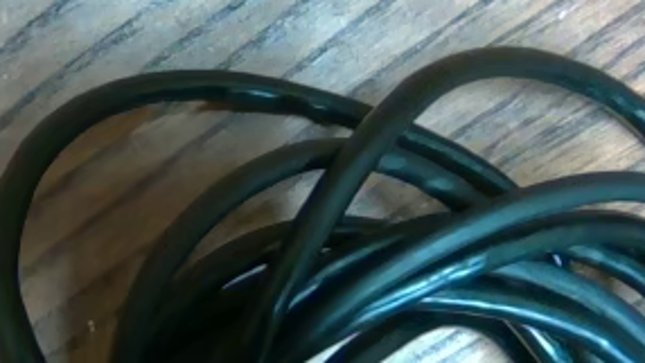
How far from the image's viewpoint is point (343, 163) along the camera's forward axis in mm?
94

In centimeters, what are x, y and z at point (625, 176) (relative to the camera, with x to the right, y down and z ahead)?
(4.0, 0.0, 11.1)

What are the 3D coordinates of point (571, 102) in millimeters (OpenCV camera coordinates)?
(40, -13, 135)

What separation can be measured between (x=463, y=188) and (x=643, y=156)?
37 millimetres

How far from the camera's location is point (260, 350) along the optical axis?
9.0cm

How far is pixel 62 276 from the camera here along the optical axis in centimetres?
11.7

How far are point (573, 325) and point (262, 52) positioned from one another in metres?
0.061

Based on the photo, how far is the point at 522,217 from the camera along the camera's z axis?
99 millimetres

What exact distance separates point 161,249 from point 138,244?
2.0cm

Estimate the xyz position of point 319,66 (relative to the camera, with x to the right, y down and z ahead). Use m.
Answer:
(-0.001, -0.019, 0.123)

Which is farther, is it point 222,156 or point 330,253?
point 222,156

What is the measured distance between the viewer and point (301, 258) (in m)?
0.091

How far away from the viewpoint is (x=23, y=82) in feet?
0.368

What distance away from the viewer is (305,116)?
0.122m

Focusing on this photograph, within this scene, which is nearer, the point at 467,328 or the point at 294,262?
the point at 294,262

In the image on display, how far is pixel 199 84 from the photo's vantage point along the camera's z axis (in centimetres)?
11.5

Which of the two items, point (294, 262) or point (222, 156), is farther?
point (222, 156)

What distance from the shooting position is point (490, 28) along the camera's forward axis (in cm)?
12.9

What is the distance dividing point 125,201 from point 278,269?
3.9 cm

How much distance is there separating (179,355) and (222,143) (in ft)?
0.120

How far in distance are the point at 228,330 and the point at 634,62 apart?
0.272 feet
